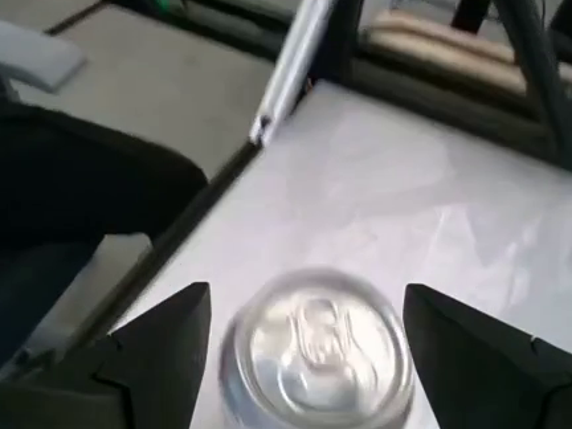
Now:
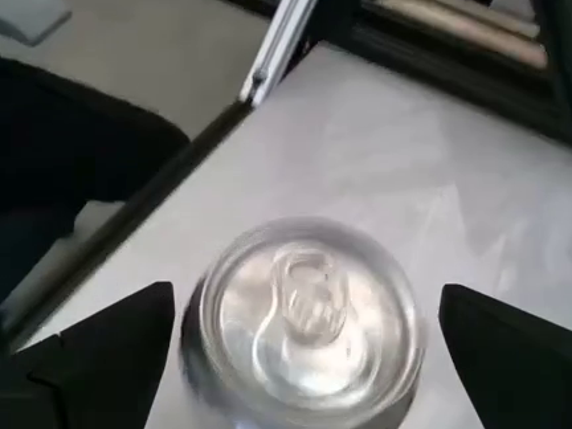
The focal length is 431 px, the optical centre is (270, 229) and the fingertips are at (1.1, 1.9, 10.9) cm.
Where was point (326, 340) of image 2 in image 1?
[336, 369]
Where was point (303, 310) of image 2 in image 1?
[317, 345]
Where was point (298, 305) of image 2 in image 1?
[312, 341]
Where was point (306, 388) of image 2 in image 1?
[321, 406]
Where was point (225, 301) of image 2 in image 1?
[254, 338]
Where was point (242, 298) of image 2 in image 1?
[268, 336]
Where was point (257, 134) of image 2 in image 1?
[269, 171]
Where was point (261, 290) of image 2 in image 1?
[282, 329]
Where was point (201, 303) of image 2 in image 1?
[236, 339]
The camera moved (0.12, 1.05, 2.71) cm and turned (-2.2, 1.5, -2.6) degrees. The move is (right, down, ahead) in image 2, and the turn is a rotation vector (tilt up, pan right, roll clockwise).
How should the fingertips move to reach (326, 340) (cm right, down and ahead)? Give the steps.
Match in image 1: (336, 369)
Lens distortion: small
With the camera's turn undone = (336, 369) rotated by (2.2, -1.5, 2.6) degrees = (318, 353)
Disparity in y = 353 - 340 = 13 px
Pixels from centre = 353 - 229 = 124 px
Depth = (focal length * move down - pixels from centre * move ahead) / disparity = (431 * 1.05 - 124 * 2.71) / 13 = (452.55 - 336.04) / 13 = 116.51 / 13 = 9.0 cm
Right of the camera = (x - centre x) * depth / focal length = (326 - 270) * 9.0 / 431 = 1.2 cm
Down from the camera = (y - centre y) * depth / focal length = (340 - 229) * 9.0 / 431 = 2.3 cm
Offset = (right, down, depth) - fingertips = (1.2, 2.3, 9.0) - (1.1, 1.9, 10.9) = (0.1, 0.4, -1.9) cm
Would the fingertips close on that exact spot? yes
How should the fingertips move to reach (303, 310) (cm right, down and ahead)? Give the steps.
Match in image 1: (317, 345)
Lens distortion: small
With the camera's turn undone = (317, 345) rotated by (2.2, -1.5, 2.6) degrees = (300, 329)
Disparity in y = 329 - 310 = 19 px
Pixels from centre = 329 - 229 = 100 px
Depth = (focal length * move down - pixels from centre * move ahead) / disparity = (431 * 1.05 - 100 * 2.71) / 19 = (452.55 - 271) / 19 = 181.55 / 19 = 9.6 cm
Right of the camera = (x - centre x) * depth / focal length = (303 - 270) * 9.6 / 431 = 0.7 cm
Down from the camera = (y - centre y) * depth / focal length = (310 - 229) * 9.6 / 431 = 1.8 cm
Offset = (right, down, depth) - fingertips = (0.7, 1.8, 9.6) - (1.1, 1.9, 10.9) = (-0.4, -0.1, -1.3) cm
Would the fingertips close on that exact spot? yes
